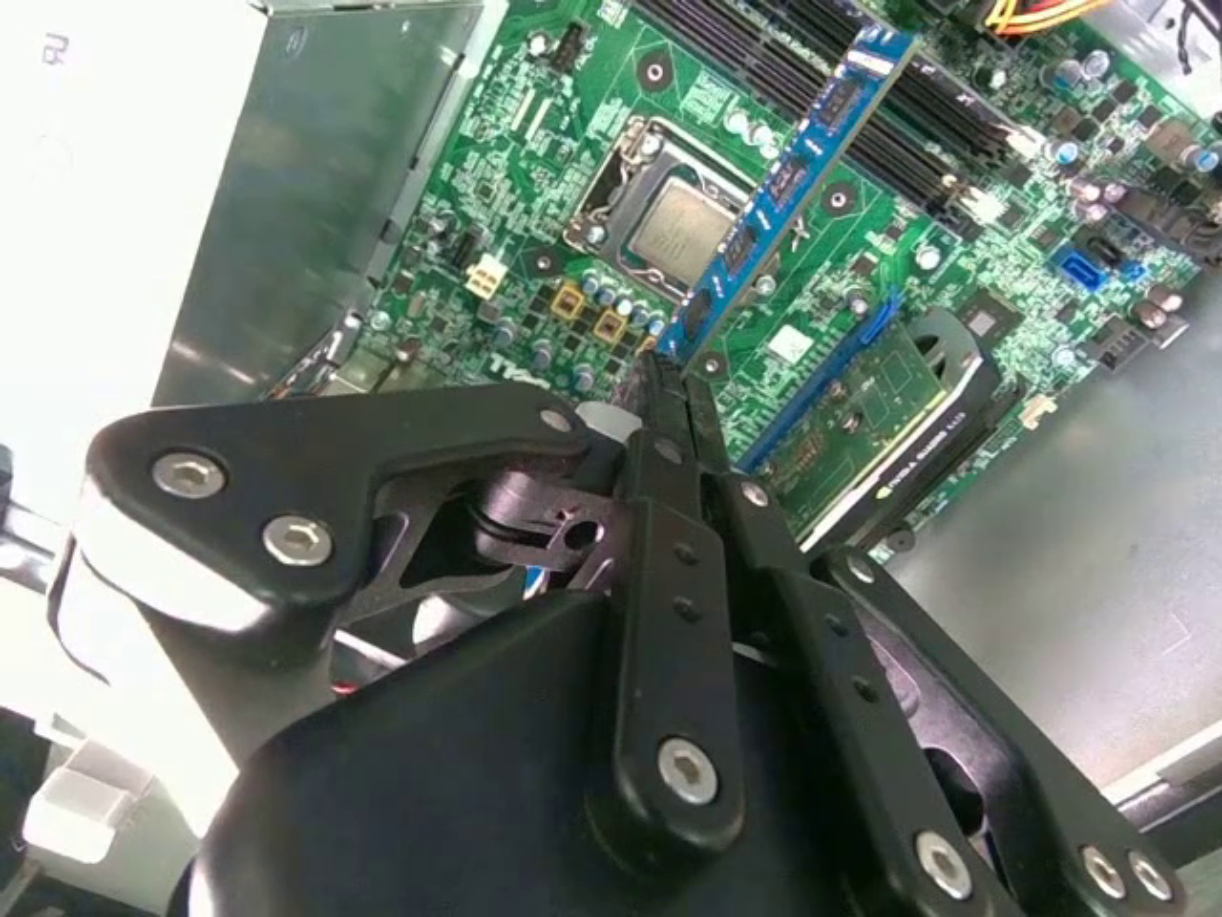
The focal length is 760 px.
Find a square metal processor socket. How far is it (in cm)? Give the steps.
Position in the image: (674, 222)
Opposite edges: (658, 268), (705, 194)
Apparent size = √((705 − 658)² + (268 − 194)²) = 88 px
Real size ≈ 3.0 cm
Distance = focal length × real size ÷ apparent size = 760 × 3.0 ÷ 88 = 25.9 cm
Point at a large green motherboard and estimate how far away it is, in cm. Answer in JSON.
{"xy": [573, 113], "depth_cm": 25.3}
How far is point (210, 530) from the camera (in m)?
0.07
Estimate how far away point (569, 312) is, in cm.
28.4
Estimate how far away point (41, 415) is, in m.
0.16
